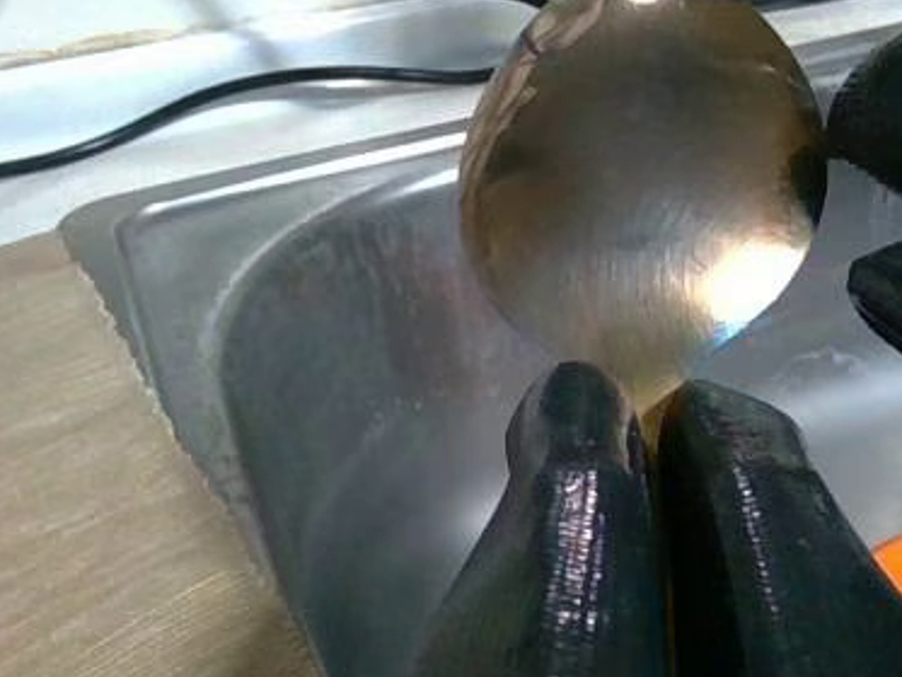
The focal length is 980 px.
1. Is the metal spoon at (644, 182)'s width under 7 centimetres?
yes
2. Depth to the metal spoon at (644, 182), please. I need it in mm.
115 millimetres
